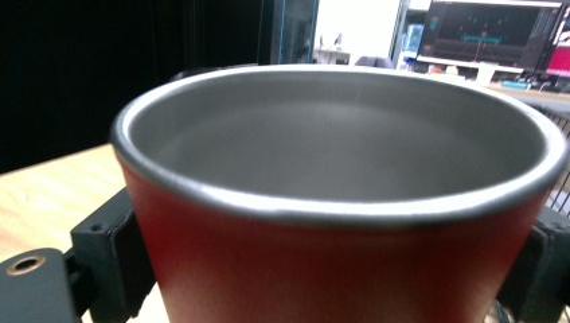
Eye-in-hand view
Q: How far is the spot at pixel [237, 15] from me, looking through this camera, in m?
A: It's 1.340 metres away.
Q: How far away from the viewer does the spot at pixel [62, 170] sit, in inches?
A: Approximately 16.7 inches.
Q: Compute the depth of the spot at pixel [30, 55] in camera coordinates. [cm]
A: Close to 93.1 centimetres.
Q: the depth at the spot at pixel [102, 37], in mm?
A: 1114 millimetres or so.
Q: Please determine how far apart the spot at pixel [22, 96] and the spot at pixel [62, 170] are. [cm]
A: Roughly 76.7 centimetres in a straight line.
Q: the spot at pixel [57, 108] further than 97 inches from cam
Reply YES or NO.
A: NO
